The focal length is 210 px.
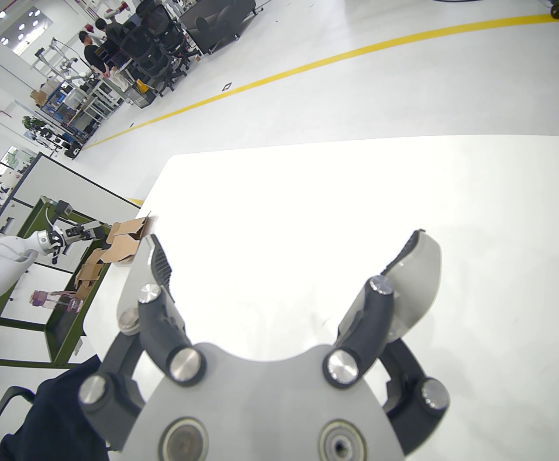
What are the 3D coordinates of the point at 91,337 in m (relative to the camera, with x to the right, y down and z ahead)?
(-0.458, 0.302, 0.508)

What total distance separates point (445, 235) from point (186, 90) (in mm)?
3759

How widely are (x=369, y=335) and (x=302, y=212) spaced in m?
0.303

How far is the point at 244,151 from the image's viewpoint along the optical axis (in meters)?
0.523

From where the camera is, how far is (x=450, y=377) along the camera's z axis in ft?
0.606

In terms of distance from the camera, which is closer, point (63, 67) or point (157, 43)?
point (157, 43)

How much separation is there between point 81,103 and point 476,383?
622.0 cm

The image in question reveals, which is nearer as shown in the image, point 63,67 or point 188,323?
point 188,323

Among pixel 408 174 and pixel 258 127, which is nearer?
pixel 408 174

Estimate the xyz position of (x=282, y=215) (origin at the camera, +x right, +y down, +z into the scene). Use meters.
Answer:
(0.022, -0.009, 0.381)

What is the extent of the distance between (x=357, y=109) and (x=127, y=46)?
10.635ft

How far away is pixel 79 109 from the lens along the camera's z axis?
411.7 cm

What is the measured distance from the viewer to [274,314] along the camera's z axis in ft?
1.018

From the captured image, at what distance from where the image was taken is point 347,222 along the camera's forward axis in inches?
12.28

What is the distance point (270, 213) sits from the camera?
39.7 cm

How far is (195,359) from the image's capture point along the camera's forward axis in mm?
56

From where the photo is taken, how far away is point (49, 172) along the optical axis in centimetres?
128.2
